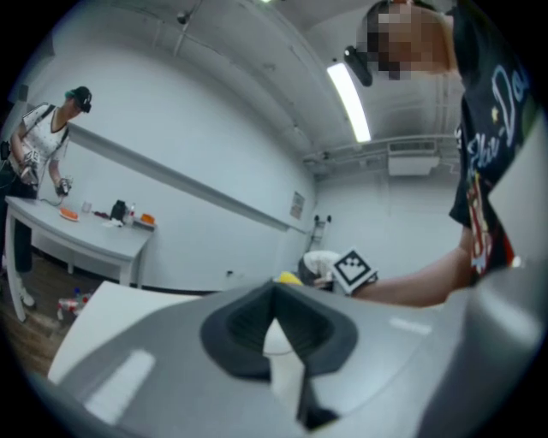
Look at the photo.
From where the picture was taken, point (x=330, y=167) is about 3.07 m away.
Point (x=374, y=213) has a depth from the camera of 2.31 m.
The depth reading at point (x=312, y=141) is 2.41 m.
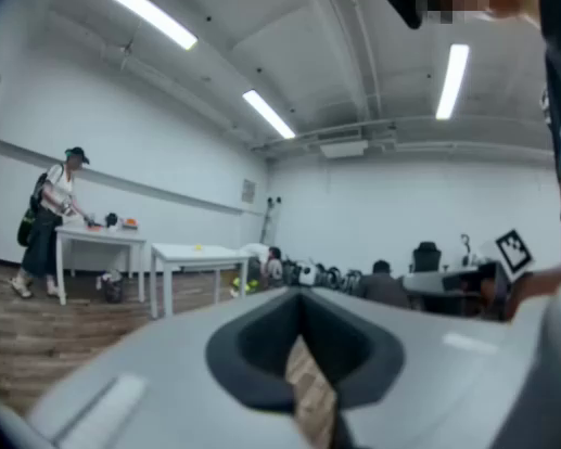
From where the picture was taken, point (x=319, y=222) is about 3.71 m away.
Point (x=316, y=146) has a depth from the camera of 3.85 m.
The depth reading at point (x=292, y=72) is 1.92 m.
